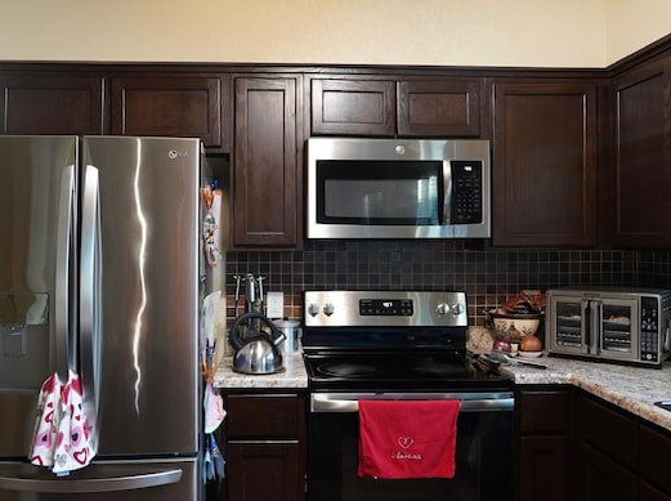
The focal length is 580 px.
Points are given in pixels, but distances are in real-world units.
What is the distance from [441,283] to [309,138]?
94 centimetres

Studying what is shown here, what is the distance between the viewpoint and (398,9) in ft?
7.92

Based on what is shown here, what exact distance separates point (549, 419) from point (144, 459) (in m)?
1.45

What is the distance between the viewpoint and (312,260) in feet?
9.02

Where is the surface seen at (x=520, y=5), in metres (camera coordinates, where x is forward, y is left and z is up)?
(2.45, -0.79, 1.05)

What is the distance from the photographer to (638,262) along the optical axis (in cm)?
281

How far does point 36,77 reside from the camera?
7.90 ft

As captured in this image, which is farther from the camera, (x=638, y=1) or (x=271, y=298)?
(x=271, y=298)

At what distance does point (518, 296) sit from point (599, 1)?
1.34 metres

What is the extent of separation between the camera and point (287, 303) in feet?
9.03

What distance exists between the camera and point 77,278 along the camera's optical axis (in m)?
1.91

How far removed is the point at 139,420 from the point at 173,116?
1.20 metres

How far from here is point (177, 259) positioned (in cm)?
194

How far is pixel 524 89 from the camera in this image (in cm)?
246

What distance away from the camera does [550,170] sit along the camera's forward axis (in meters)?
2.46

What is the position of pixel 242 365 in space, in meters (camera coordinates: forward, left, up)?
(2.22, 0.35, -0.43)

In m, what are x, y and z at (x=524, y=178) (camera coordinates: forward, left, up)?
(2.46, -0.81, 0.31)

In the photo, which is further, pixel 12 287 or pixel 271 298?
pixel 271 298

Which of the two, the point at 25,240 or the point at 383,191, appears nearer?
the point at 25,240

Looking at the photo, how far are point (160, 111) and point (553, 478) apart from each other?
2.11m

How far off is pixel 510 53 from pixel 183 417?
192cm
